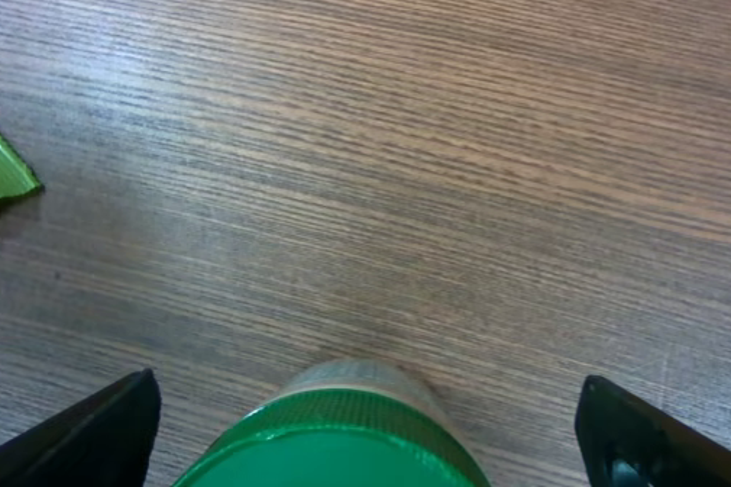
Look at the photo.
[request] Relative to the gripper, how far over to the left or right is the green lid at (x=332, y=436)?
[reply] About 0.005 meters to the left.
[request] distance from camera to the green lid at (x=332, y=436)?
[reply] Looks like 0.071 meters.
